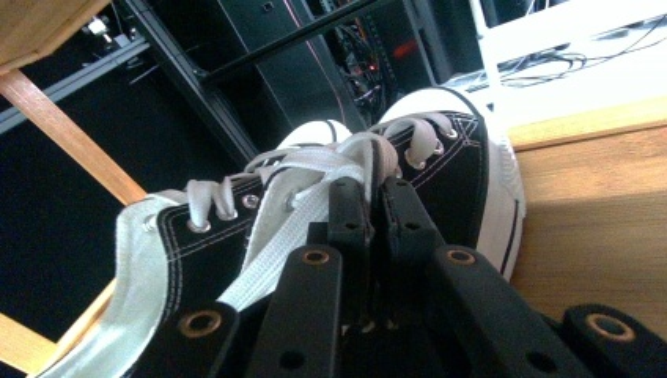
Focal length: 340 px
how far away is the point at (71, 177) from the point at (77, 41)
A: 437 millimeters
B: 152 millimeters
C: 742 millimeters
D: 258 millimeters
A
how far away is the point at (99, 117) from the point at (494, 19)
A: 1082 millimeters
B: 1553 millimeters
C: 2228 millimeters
B
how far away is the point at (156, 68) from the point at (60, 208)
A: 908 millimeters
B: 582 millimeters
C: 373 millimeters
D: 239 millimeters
B
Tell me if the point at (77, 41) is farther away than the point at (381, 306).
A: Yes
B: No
A
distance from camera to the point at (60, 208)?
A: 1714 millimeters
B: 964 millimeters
B
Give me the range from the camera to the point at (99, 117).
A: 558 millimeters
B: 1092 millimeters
B
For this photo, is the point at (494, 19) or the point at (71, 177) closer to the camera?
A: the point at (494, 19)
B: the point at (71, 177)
B
